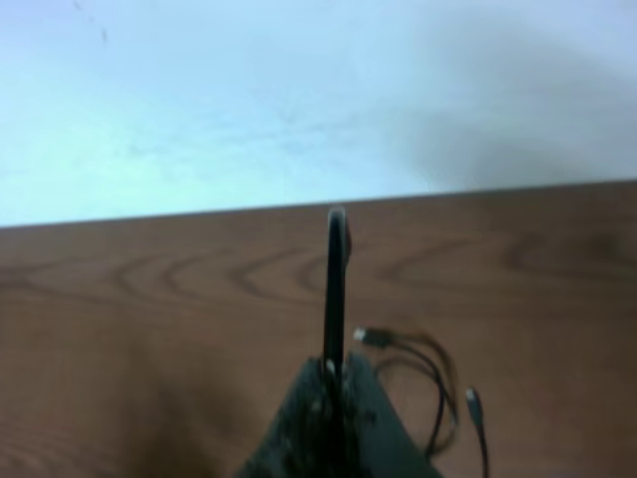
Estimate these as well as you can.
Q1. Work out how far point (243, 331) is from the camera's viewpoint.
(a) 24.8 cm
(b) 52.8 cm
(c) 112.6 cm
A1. (b) 52.8 cm

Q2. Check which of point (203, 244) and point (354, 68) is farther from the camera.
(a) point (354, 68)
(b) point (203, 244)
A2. (b) point (203, 244)

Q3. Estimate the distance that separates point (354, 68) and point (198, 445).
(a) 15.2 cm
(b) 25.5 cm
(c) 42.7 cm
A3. (c) 42.7 cm

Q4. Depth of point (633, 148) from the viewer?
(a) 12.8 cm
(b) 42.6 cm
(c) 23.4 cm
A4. (b) 42.6 cm

